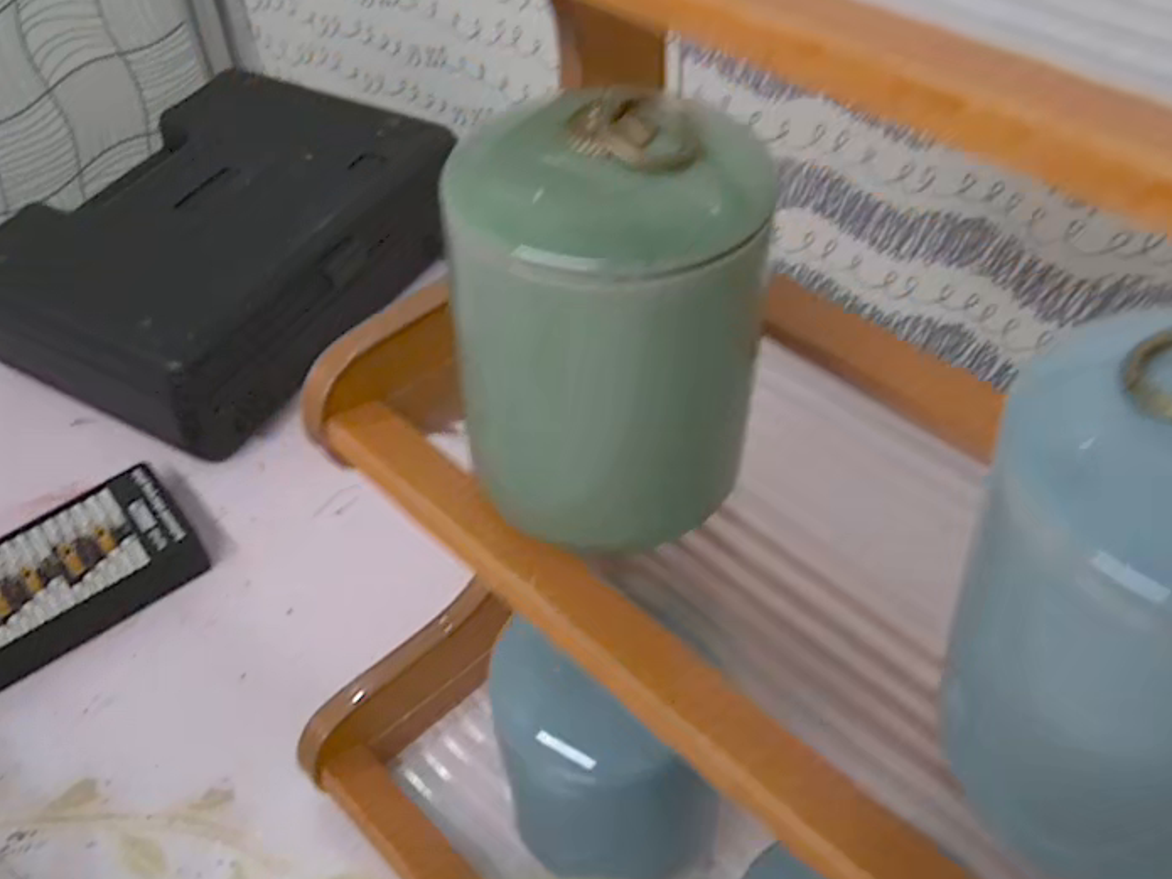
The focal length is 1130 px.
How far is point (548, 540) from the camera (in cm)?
30.2
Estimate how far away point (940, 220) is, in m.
0.526
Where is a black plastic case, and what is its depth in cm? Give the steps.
Pixel: (172, 299)
Edge pixels: (47, 383), (431, 123)
Size in the image = √((431 - 47)² + (383 - 123)²) = 464 px
True size ≈ 24.6 cm
Distance = focal length × true size / size in the image = 1130 × 24.6 / 464 = 59.9 cm
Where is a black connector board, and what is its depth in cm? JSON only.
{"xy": [81, 566], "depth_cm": 51.2}
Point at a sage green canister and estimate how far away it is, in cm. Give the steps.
Pixel: (611, 194)
Edge pixels: (452, 299), (758, 339)
Size in the image = √((758 - 452)² + (339 - 299)²) = 309 px
True size ≈ 7.3 cm
Distance = focal length × true size / size in the image = 1130 × 7.3 / 309 = 26.7 cm
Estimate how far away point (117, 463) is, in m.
0.581
